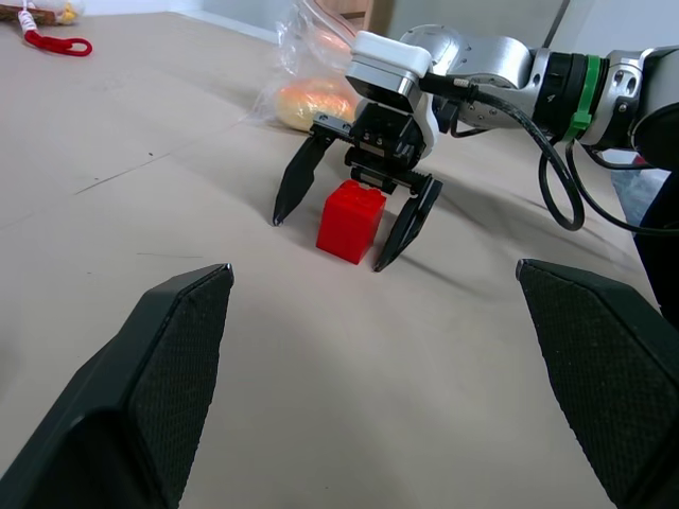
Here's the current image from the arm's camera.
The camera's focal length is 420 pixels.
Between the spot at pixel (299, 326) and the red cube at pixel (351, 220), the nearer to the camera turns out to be the spot at pixel (299, 326).
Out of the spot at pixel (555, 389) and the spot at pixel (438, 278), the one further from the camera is the spot at pixel (438, 278).
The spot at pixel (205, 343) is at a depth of 3 in.
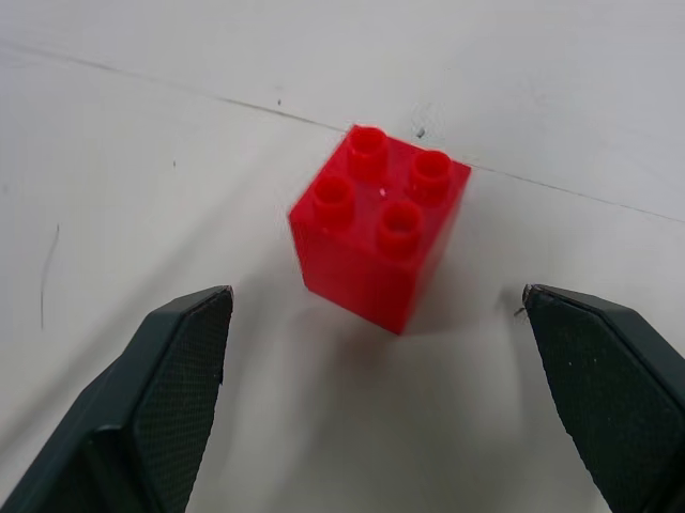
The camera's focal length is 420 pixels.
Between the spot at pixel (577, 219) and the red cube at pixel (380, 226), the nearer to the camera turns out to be the red cube at pixel (380, 226).
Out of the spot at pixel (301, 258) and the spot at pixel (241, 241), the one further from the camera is the spot at pixel (241, 241).
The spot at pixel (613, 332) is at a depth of 3 in.
